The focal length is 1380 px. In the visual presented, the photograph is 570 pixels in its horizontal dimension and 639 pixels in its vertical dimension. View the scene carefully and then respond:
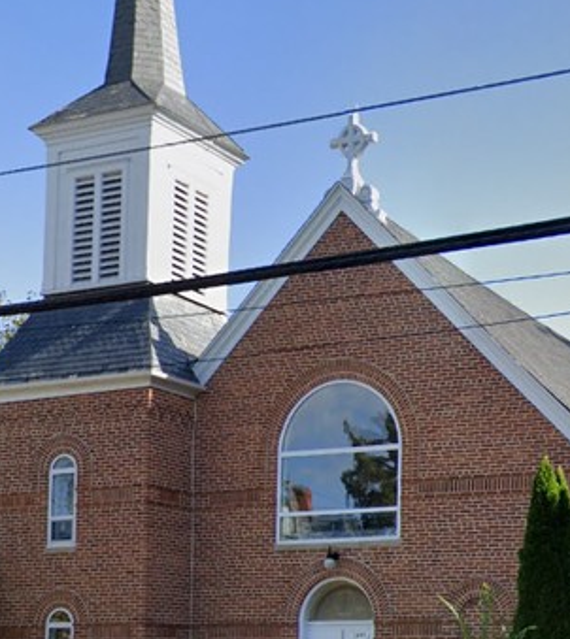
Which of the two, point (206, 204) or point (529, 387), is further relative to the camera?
point (206, 204)

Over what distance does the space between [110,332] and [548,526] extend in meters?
10.2

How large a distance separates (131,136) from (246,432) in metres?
6.15

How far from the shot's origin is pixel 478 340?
21877 millimetres

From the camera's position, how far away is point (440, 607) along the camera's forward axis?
21433 millimetres

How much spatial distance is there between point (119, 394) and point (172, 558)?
2.95 m

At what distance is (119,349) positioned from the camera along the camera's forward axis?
80.4 ft

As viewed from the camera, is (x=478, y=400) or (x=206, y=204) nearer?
(x=478, y=400)

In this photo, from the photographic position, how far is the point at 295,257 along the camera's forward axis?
23.7 m

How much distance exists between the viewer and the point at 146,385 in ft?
77.8

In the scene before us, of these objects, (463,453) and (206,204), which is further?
(206,204)

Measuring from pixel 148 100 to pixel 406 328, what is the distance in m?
6.91

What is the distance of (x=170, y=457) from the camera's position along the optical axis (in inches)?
943

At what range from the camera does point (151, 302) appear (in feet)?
83.2

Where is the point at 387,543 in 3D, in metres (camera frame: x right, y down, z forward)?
(1.65, 3.62, 22.11)

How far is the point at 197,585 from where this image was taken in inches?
941

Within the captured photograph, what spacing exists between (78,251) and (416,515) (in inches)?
340

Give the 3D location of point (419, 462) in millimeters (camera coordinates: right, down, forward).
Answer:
(2165, 2304, 22078)

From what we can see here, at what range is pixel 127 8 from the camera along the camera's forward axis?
2819cm

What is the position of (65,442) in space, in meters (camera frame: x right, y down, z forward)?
(-3.82, 2.15, 24.51)

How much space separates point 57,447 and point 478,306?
7.75 m
